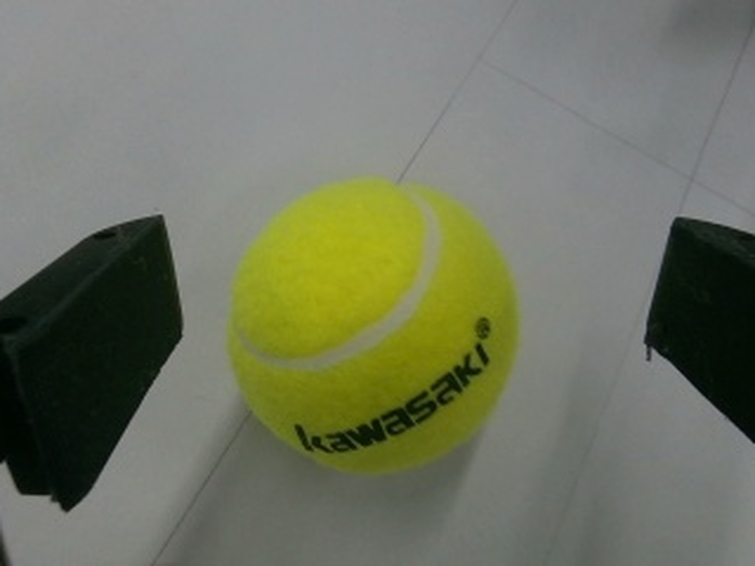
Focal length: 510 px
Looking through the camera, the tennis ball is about 9.0 centimetres away.
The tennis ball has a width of 5.8 centimetres.
